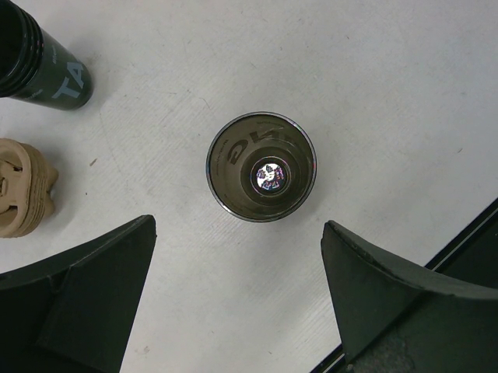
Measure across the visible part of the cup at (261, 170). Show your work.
Actual size ≈ 8.7 cm
Endpoints: (261, 112), (261, 221)
Size in pixels = 221 - 112 = 109 px
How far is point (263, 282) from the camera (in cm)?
33.0
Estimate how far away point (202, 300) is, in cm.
34.1
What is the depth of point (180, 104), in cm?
35.6
